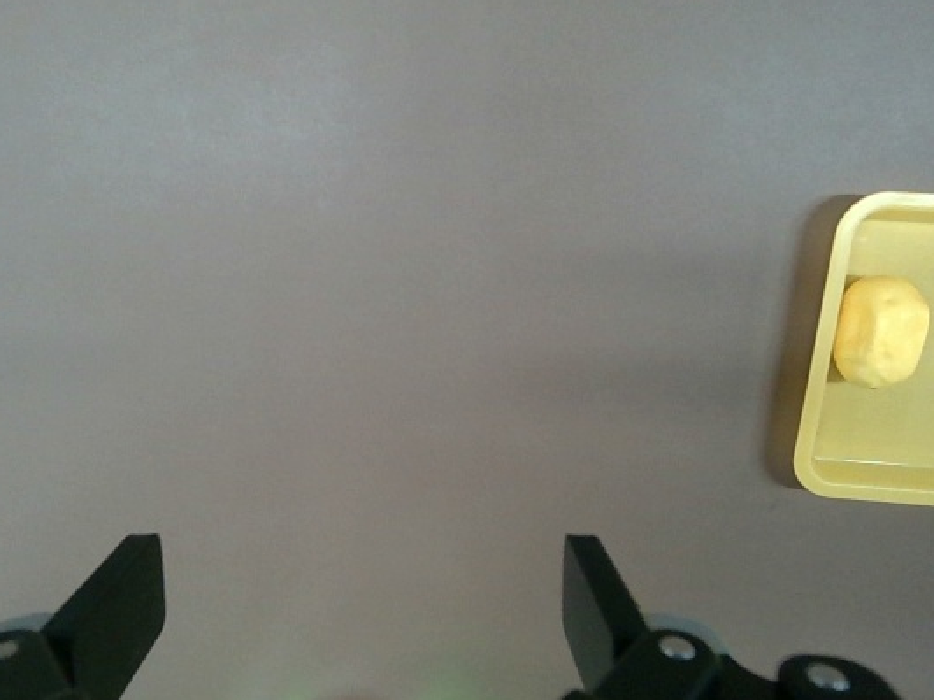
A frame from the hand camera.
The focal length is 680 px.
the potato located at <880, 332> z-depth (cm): 53.9
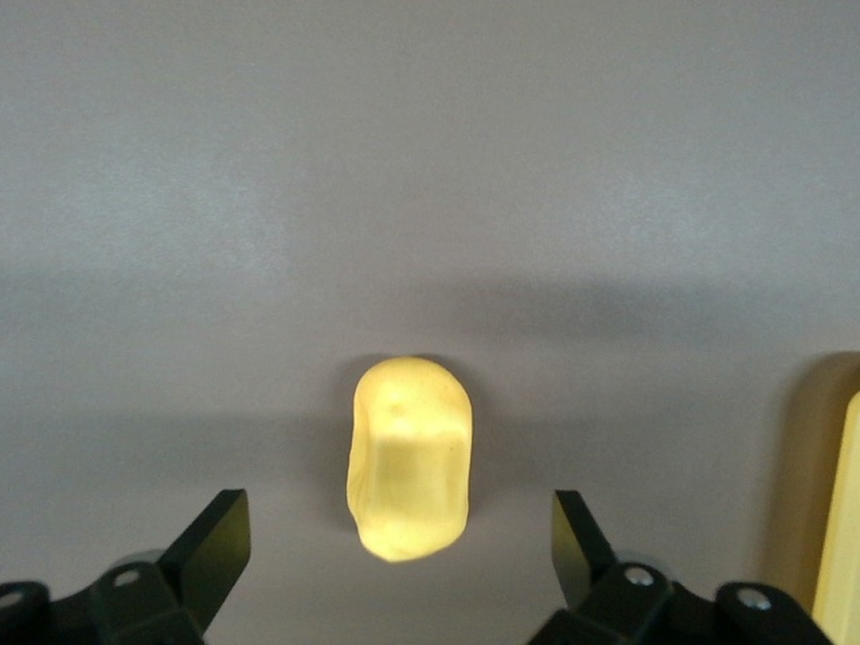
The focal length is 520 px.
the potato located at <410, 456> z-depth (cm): 20.6
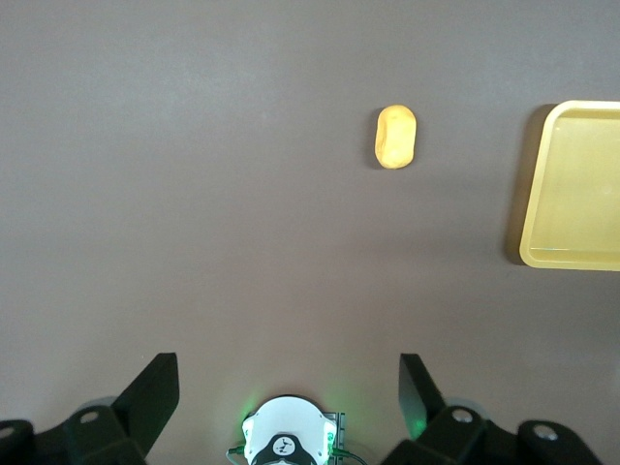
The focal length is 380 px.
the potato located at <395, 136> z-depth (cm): 53.8
